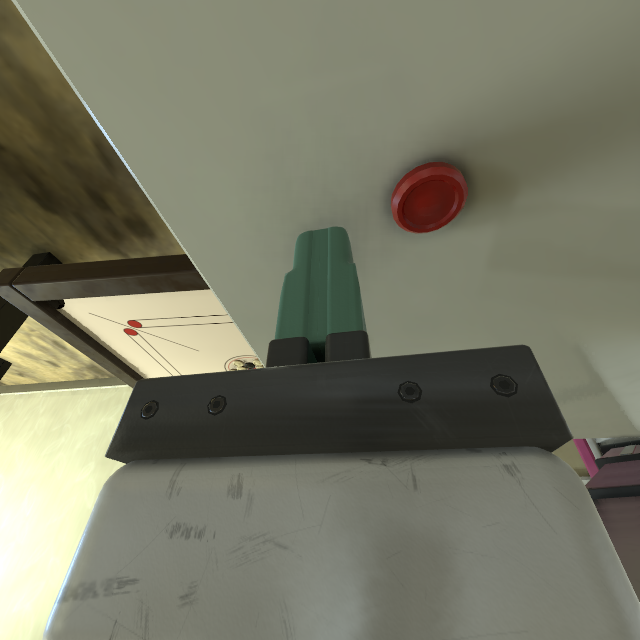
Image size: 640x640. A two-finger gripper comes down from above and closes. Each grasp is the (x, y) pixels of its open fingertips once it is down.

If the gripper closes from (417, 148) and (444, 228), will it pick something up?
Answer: Yes

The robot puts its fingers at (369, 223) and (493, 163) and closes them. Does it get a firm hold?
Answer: Yes

